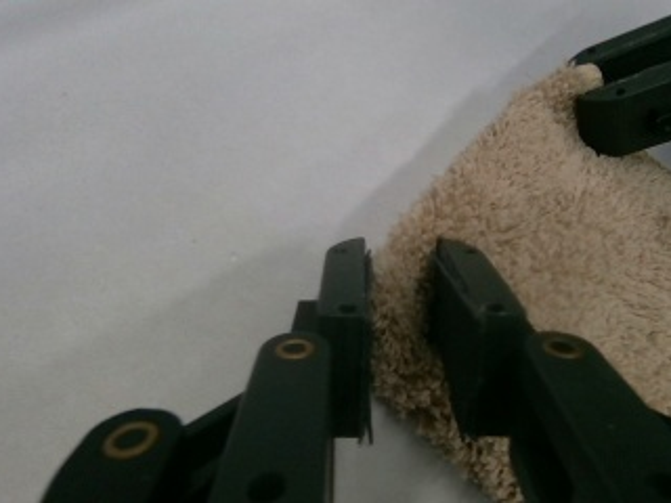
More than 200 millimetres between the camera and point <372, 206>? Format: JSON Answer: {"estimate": false}
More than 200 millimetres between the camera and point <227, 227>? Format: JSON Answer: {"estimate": false}
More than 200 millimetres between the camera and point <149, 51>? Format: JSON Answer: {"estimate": false}
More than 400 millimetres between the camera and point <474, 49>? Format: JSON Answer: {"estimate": false}
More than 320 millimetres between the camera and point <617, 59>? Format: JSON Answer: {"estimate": false}
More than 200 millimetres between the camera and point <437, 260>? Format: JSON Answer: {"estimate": false}
